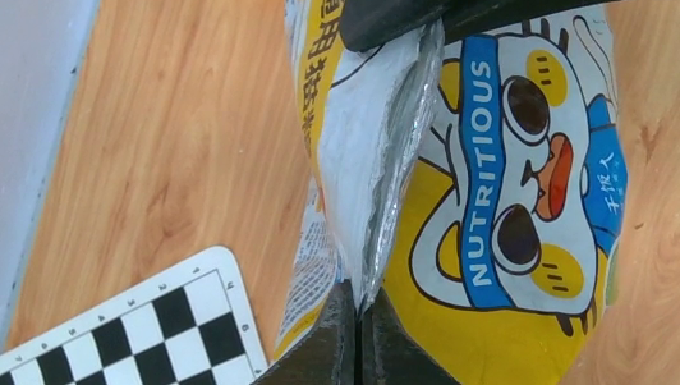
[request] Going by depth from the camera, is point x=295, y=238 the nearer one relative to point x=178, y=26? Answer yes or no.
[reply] yes
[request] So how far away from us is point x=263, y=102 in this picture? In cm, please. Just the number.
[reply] 46.9
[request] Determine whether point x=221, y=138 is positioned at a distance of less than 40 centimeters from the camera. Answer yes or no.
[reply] no
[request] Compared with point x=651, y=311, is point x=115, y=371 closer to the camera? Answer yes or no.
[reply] no
